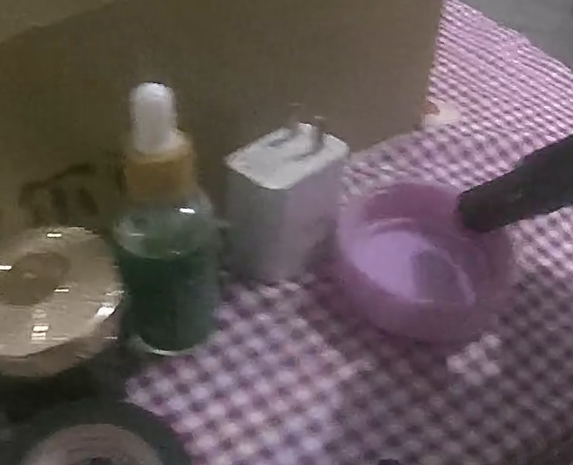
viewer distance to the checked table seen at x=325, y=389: 0.257 meters
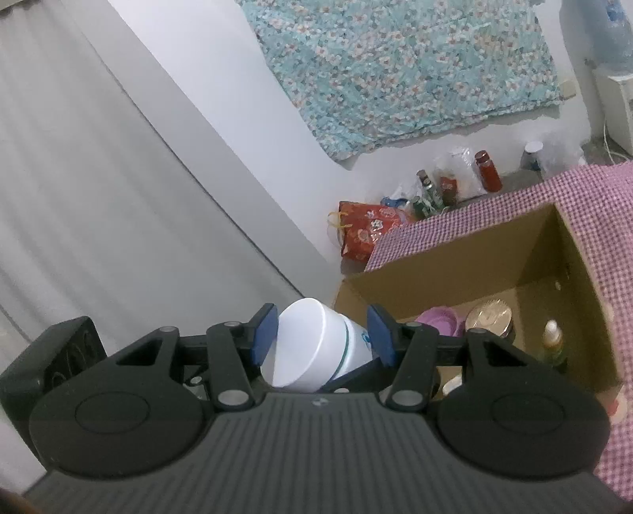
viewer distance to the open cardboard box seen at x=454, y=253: 0.369 meters
